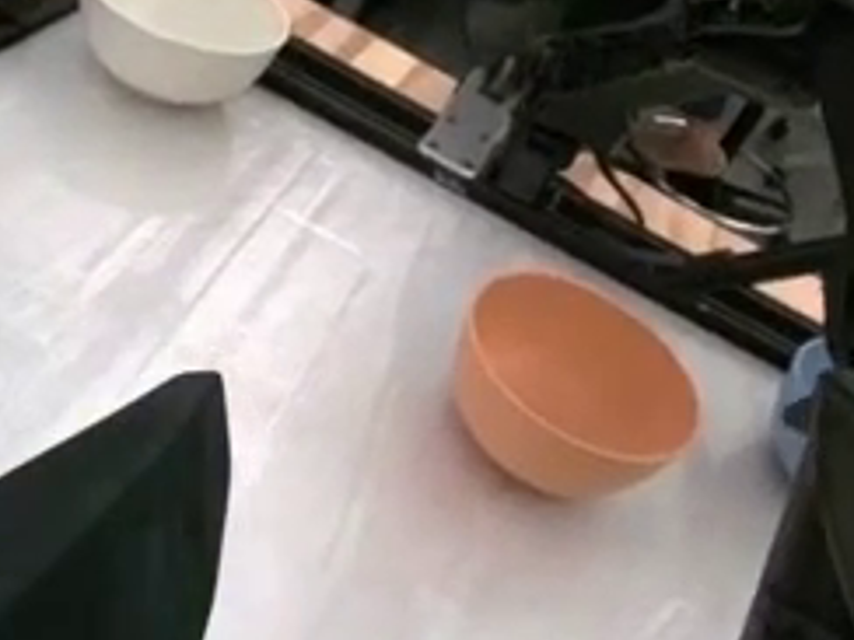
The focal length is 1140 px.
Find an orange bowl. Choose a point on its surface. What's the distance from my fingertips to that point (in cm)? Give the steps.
Where the fingertips would meet: pixel (521, 430), depth ≈ 11.0 cm
Orange bowl: pixel (572, 389), depth ≈ 71.2 cm
Ahead = object depth - fingertip depth = 71.2 - 11.0 = 60.2 cm
Right of the fingertips ≈ 8.7 cm
Down from the fingertips ≈ 8.0 cm
Straight-line distance = √(ahead² + right² + down²) = √(60.2² + 8.7² + 8.0²) = 61.3 cm
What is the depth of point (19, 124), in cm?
75.7
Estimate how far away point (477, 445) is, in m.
0.688
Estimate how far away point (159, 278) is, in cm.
69.0
